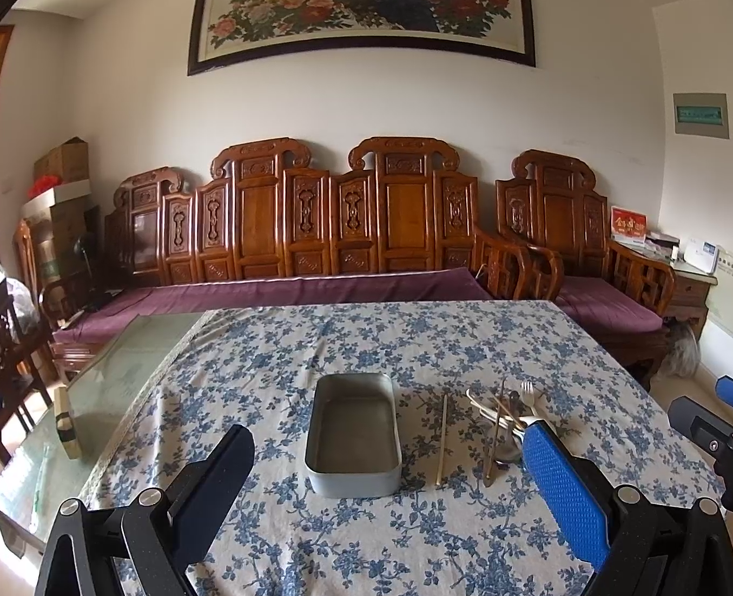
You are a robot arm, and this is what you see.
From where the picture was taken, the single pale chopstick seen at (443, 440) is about 453 mm away.
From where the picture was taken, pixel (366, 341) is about 745 mm away.
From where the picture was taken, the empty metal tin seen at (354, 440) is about 468 mm away.
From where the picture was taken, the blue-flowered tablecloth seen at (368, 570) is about 272 mm away.
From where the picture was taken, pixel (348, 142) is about 1490 mm away.
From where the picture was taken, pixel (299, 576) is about 263 mm away.
